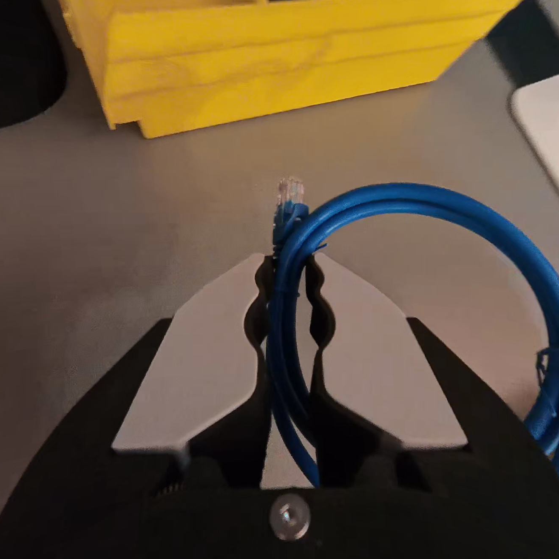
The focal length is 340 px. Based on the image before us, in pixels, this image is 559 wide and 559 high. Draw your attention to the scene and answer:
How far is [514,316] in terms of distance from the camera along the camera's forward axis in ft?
0.911

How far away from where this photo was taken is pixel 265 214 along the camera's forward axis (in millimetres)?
251

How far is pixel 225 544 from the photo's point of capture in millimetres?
48

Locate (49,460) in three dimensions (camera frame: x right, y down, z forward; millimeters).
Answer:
(-41, 32, 64)

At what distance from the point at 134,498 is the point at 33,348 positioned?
0.185m

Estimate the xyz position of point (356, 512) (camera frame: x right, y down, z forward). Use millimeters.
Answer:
(11, 34, 50)

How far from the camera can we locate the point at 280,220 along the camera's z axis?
0.142 metres

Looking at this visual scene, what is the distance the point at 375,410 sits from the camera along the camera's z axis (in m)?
0.069

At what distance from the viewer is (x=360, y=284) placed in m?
0.108

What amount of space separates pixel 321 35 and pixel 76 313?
8.59 inches

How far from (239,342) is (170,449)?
29mm

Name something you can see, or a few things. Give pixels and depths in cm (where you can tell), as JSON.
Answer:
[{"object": "blue cord", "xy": [439, 197]}, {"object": "yellow bin", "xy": [284, 55], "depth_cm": 20.4}, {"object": "bench", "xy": [63, 245], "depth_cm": 21.8}]

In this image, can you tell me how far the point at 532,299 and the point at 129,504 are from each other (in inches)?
13.16

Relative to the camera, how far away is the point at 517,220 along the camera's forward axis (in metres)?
0.302

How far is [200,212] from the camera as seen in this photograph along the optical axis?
241 mm
